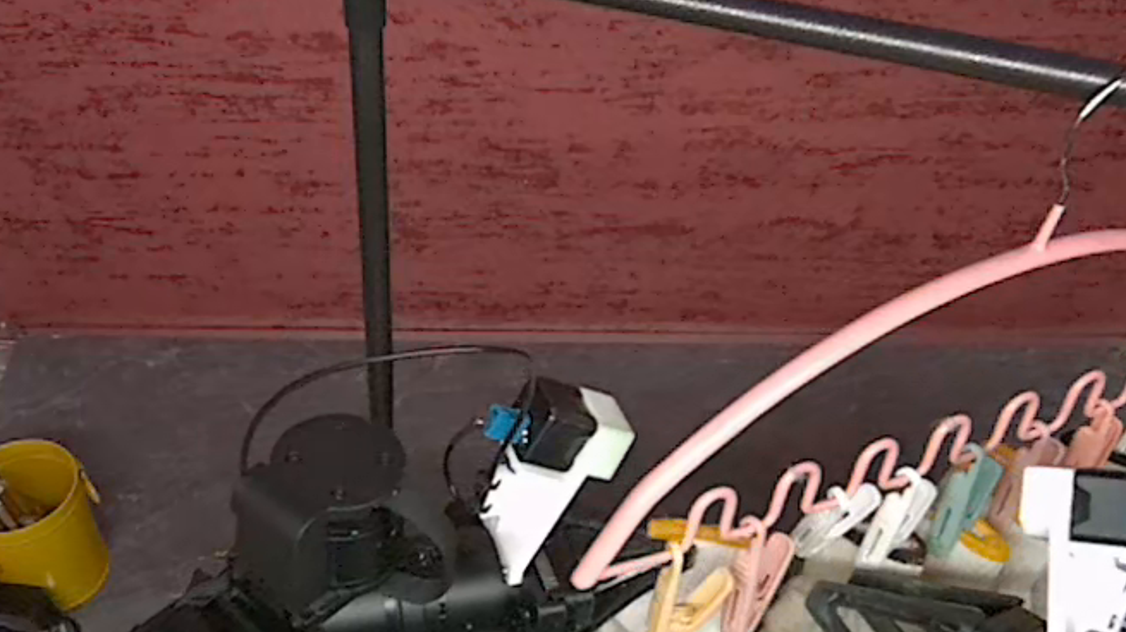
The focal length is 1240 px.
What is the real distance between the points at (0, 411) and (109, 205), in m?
0.23
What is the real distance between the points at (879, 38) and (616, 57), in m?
0.56
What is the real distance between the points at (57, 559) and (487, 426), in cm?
56.1
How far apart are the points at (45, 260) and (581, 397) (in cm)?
81.3
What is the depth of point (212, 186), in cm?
112.1
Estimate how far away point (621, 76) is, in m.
1.03
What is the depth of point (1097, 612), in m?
0.53
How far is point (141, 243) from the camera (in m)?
1.18
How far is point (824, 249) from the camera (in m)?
1.17
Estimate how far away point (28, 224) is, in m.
1.16
